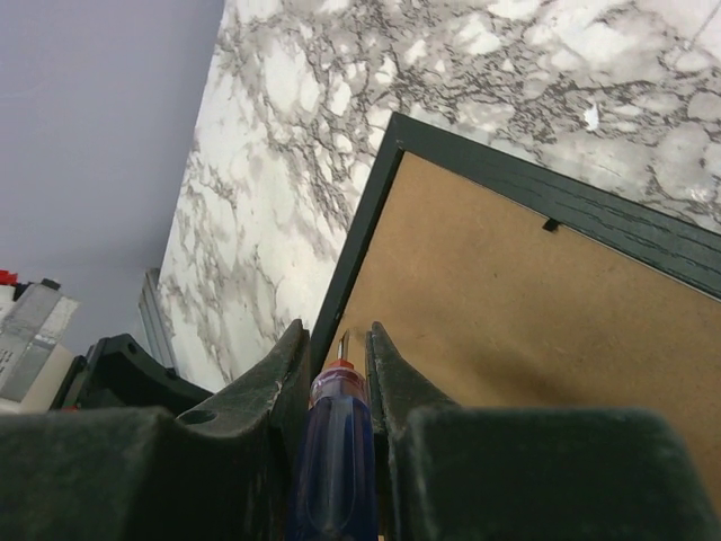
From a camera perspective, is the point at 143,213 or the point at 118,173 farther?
the point at 143,213

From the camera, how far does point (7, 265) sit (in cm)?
56.2

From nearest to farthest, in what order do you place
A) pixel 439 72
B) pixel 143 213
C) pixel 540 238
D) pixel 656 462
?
1. pixel 656 462
2. pixel 540 238
3. pixel 439 72
4. pixel 143 213

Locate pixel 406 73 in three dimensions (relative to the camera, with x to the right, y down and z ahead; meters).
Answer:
(0.023, -0.109, 0.240)

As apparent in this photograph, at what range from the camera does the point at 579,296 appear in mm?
149

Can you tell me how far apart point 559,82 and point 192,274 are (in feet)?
1.449

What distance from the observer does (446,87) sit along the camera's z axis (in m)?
0.216

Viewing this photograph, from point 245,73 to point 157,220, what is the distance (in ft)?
0.972

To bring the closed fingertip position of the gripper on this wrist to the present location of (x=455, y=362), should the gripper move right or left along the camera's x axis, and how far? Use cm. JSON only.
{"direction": "right", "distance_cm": 4.5}

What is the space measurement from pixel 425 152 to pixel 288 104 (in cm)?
18.0

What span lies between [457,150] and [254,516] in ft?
0.555

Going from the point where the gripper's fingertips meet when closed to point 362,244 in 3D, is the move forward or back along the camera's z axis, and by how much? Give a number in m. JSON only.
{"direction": "forward", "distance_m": 0.091}

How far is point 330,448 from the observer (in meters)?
0.085

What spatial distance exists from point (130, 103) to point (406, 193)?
46.3 cm

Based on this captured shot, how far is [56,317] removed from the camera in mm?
210

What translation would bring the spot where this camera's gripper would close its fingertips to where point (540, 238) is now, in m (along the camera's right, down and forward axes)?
(0.070, -0.032, 0.012)

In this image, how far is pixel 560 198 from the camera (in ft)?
0.500

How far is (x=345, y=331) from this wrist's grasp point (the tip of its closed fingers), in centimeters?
10.0

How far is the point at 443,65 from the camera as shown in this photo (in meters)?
0.219

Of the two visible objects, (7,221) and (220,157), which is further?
(7,221)

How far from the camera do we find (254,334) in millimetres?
368

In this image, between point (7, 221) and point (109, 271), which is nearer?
point (7, 221)

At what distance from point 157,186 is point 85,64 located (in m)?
0.163

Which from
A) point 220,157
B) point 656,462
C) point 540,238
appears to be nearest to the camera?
point 656,462

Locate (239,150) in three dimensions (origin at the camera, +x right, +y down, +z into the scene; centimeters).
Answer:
(-11.9, -11.7, 41.9)

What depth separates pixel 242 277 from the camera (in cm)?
39.4

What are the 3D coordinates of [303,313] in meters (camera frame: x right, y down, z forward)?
(-0.042, 0.028, 0.307)
